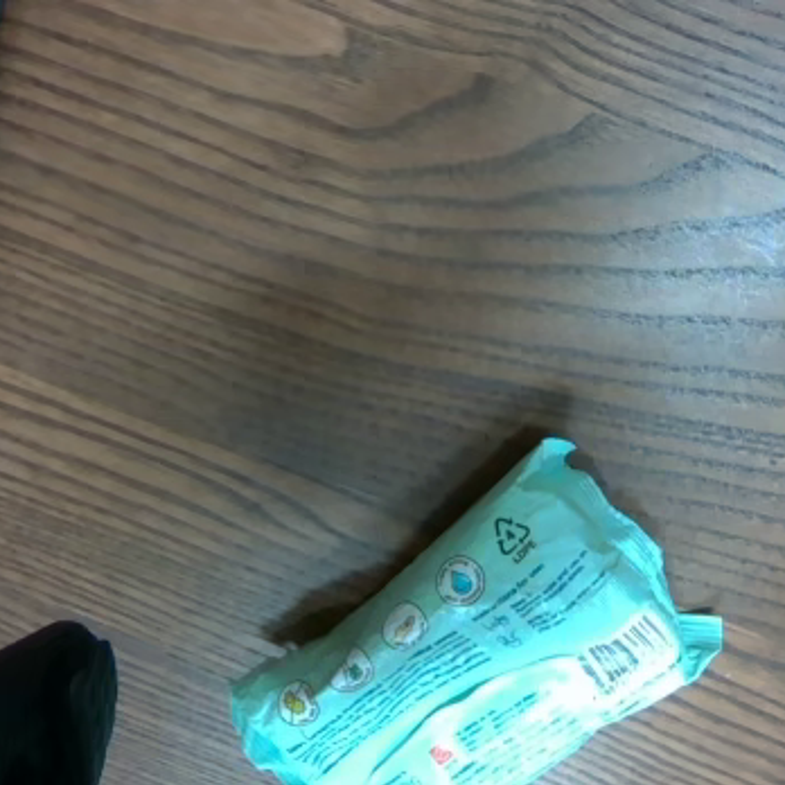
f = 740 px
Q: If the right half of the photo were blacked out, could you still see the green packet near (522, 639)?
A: No
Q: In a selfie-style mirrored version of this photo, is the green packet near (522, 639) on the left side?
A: Yes
